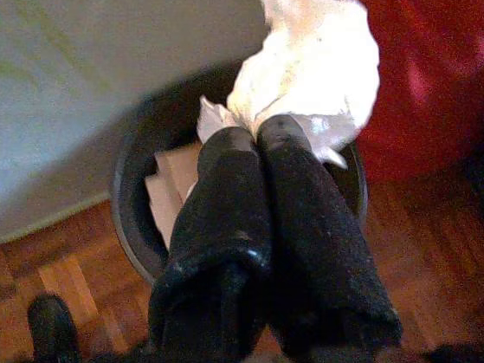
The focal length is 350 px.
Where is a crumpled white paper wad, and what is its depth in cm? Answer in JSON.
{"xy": [310, 58], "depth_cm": 11.3}
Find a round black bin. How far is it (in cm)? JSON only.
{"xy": [132, 215], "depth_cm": 40.5}
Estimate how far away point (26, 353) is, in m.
0.630
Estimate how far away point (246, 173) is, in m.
0.063
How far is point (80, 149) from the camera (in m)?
0.440
